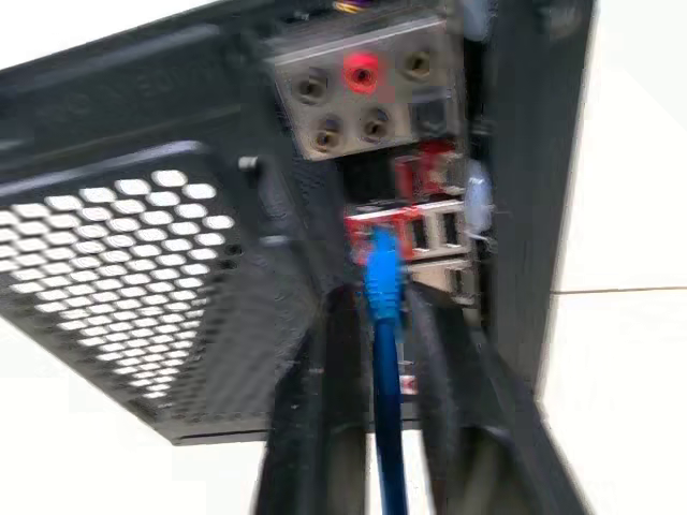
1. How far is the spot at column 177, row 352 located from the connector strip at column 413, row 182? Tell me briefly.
It's about 11cm.
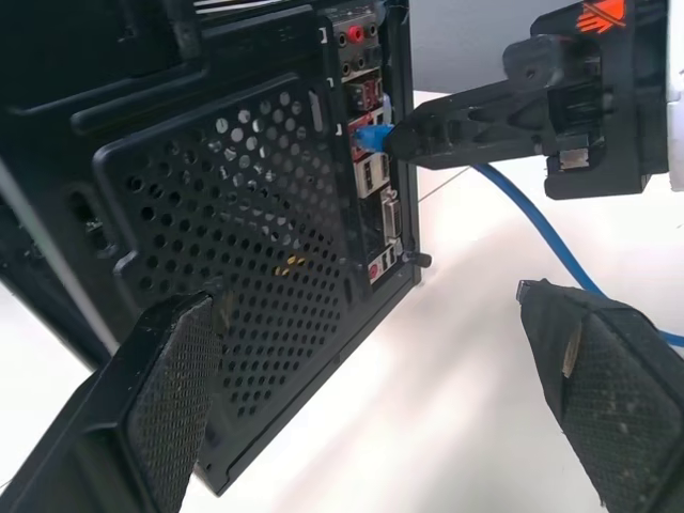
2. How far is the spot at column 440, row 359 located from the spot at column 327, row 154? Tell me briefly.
It's about 14cm.
